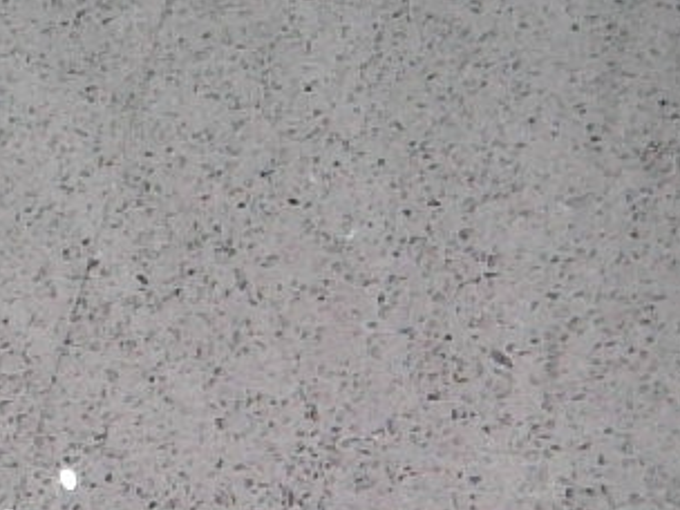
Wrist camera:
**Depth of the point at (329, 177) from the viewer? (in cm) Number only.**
32.6

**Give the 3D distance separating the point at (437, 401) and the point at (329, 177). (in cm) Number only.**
8.1

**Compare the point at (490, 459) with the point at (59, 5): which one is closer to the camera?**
point at (490, 459)

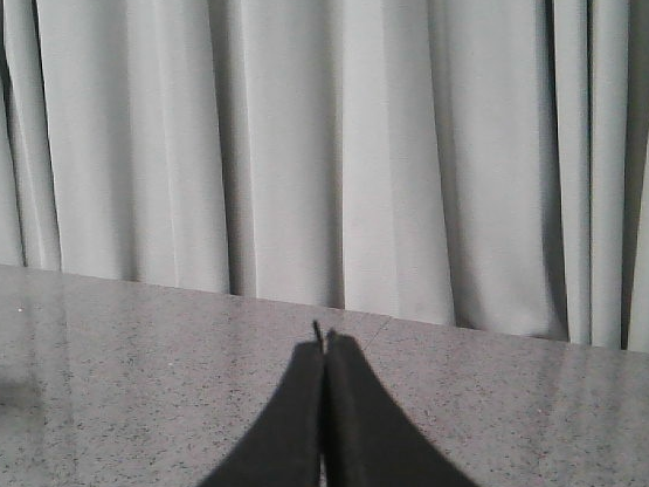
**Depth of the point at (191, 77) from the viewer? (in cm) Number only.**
68.9

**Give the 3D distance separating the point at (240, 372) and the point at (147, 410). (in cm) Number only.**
9.0

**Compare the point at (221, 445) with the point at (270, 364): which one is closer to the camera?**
point at (221, 445)

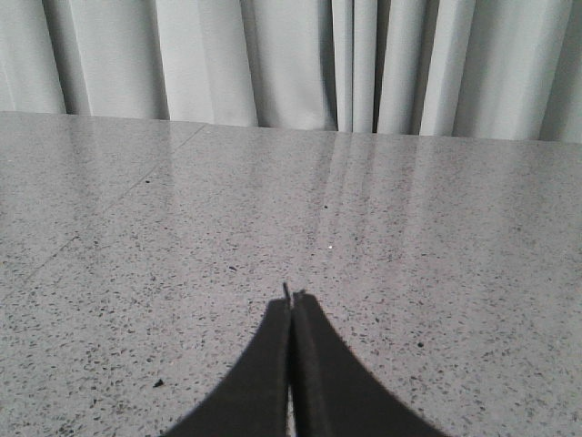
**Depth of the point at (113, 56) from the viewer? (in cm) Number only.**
62.5

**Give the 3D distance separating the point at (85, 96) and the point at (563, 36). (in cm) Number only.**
64.8

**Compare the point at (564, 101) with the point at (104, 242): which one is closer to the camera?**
point at (104, 242)

